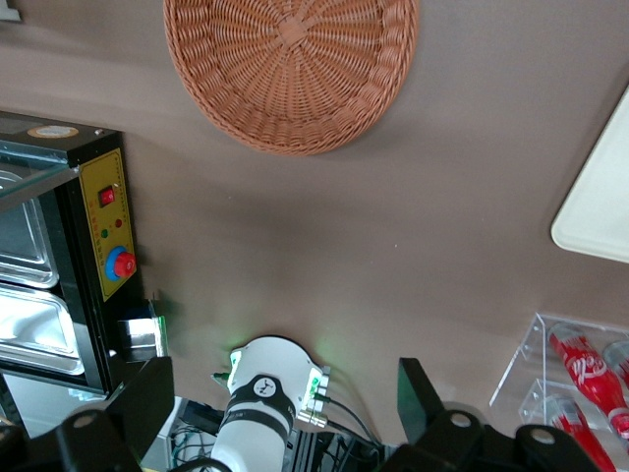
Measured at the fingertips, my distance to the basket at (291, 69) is 0.428 meters.
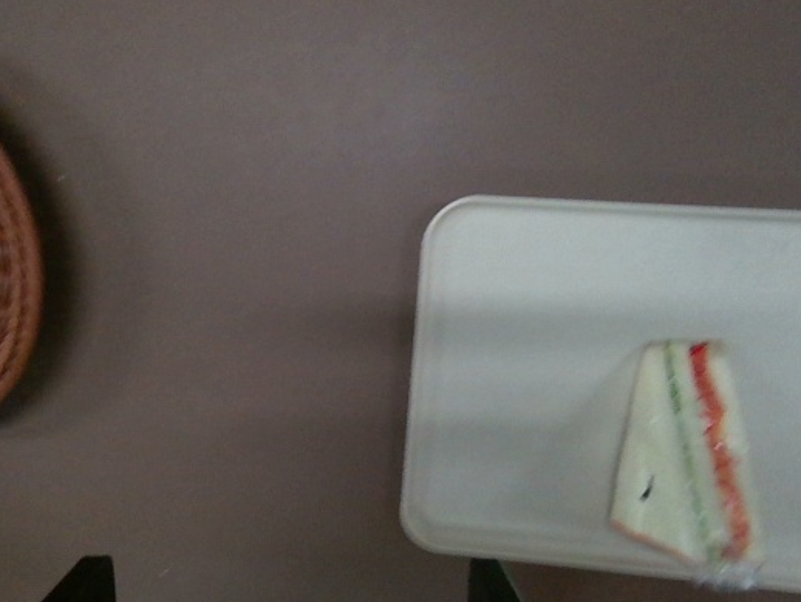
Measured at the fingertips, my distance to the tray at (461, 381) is 0.291 meters.
